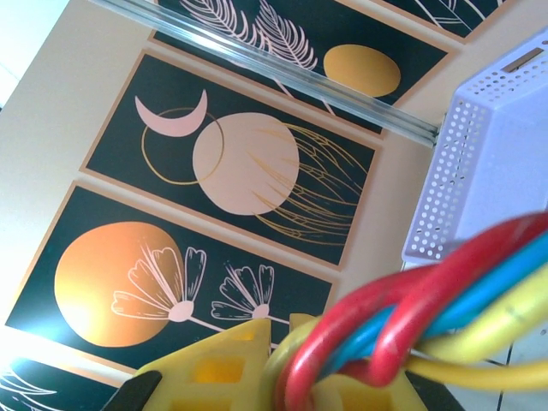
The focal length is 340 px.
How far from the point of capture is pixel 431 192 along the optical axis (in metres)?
0.59

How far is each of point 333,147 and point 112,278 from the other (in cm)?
58.6

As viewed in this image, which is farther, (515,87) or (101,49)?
(101,49)

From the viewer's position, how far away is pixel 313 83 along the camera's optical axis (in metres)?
0.83

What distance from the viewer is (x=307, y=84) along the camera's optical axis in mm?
833

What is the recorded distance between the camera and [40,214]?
0.70 m

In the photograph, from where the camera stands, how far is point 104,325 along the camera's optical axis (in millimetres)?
691

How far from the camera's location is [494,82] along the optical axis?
0.56 metres

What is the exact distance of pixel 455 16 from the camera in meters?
0.56

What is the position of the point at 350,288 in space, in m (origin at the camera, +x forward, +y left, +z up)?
(0.785, -0.179, -0.186)

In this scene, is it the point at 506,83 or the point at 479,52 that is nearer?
the point at 506,83

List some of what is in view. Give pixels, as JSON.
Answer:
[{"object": "cables", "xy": [445, 292]}]

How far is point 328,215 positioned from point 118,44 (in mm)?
638

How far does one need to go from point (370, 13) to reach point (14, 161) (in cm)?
77.7

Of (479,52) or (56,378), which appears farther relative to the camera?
(56,378)

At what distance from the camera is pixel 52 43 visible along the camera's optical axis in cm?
76.5

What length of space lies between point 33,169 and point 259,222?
19.56 inches

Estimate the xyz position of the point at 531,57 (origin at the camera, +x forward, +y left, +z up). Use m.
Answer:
(0.482, -0.371, 0.218)
